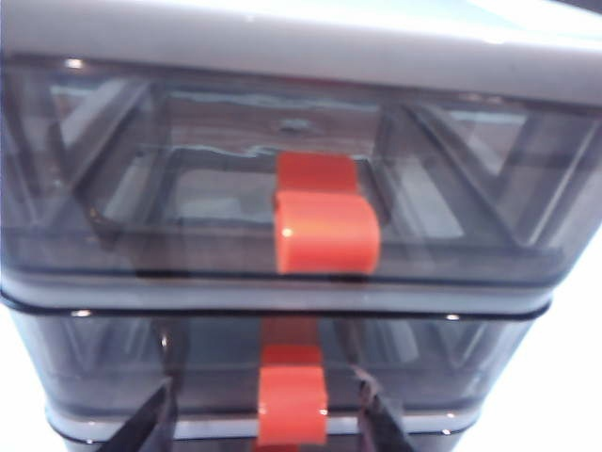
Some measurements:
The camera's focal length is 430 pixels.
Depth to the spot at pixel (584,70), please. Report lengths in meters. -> Approximately 0.072m
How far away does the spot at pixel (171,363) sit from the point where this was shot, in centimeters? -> Approximately 10.6cm
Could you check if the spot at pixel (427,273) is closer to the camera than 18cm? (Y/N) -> Y
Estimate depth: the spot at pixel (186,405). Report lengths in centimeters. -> Approximately 11.4cm
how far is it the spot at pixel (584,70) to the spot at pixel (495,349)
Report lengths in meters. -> Approximately 0.072m
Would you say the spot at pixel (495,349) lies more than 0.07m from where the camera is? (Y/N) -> Y
